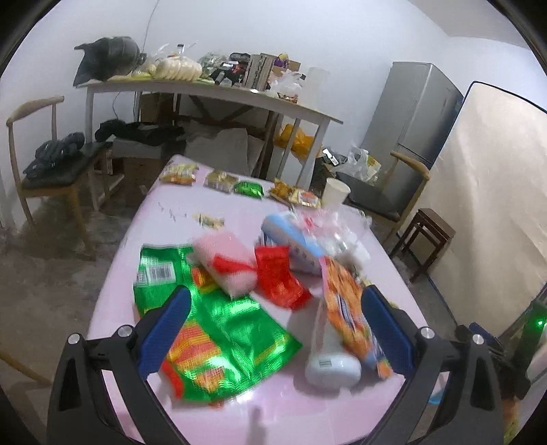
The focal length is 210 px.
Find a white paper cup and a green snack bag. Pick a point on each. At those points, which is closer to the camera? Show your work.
White paper cup: pixel (335, 192), depth ≈ 54.1 cm
Green snack bag: pixel (228, 345), depth ≈ 21.0 cm
Depths: 21.0 < 54.1
Answer: green snack bag
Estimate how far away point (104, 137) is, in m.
0.73
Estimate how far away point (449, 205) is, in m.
1.22
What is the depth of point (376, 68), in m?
1.46
